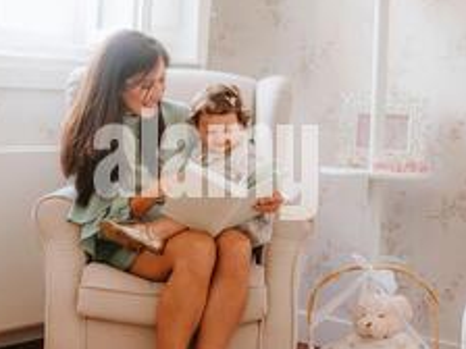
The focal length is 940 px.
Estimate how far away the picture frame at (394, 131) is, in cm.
285.5
